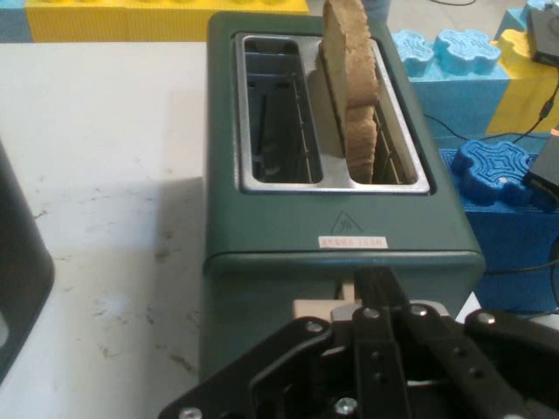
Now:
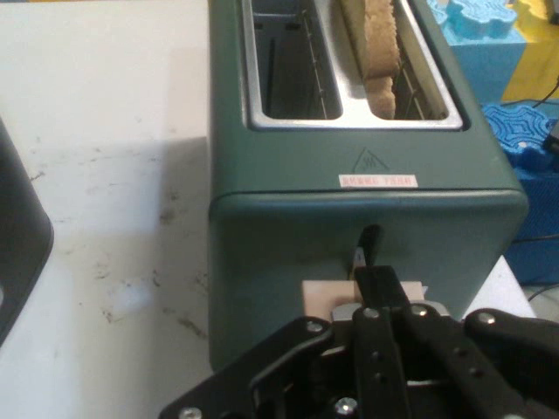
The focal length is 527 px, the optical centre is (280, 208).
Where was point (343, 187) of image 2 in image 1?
[322, 248]
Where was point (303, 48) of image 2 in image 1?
[291, 106]
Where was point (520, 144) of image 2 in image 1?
[500, 179]
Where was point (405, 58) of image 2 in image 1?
[383, 121]
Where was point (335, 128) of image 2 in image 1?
[317, 192]
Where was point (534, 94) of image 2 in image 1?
[517, 128]
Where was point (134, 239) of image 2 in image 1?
[131, 277]
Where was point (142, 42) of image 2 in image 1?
[141, 83]
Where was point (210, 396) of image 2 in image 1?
on the gripper
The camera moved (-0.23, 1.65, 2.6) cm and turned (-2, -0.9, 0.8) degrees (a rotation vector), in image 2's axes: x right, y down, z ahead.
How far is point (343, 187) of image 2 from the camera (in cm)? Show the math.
In image 1: (322, 248)
Lens distortion: small
Corrected for the turn = (322, 248) rotated by (2, 0.9, -0.8) degrees = (331, 229)
Shift in y = 229 - 187 = 42 px
Pixels from centre = 229 - 208 = 21 px
Depth = (focal length × move down - pixels from centre × move ahead) / shift = (527 × 1.65 - 21 × 2.6) / 42 = (869.55 - 54.6) / 42 = 814.95 / 42 = 19.4 cm
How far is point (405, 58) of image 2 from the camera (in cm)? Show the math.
In image 1: (383, 121)
Lens distortion: small
Corrected for the turn = (383, 121) rotated by (2, 0.9, -0.8) degrees = (391, 100)
Shift in y = 100 - 58 = 42 px
Pixels from centre = 100 - 208 = -108 px
Depth = (focal length × move down - pixels from centre × move ahead) / shift = (527 × 1.65 - (-108) × 2.6) / 42 = (869.55 - (-280.8)) / 42 = 1150.35 / 42 = 27.4 cm
